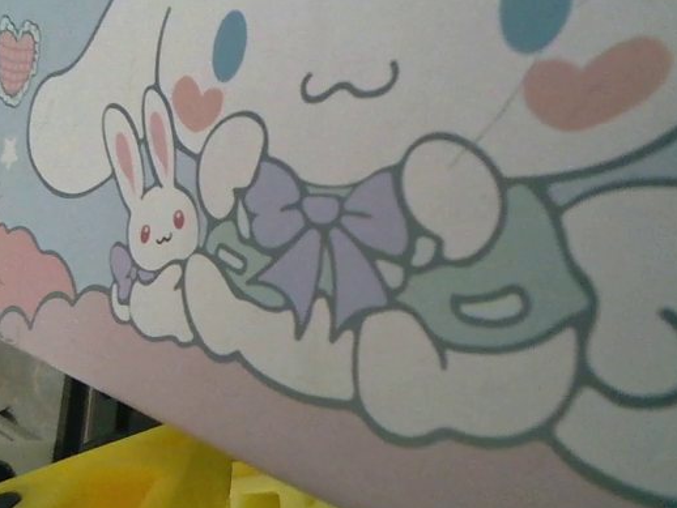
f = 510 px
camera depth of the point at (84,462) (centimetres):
7.2
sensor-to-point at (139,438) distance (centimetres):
7.9
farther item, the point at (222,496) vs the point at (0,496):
point at (222,496)
